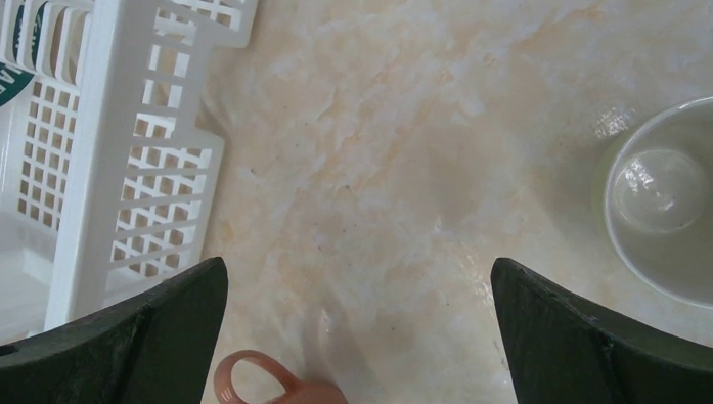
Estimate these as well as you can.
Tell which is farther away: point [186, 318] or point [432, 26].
point [432, 26]
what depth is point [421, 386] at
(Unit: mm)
roughly 317 mm
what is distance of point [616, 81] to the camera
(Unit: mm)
roughly 256 mm
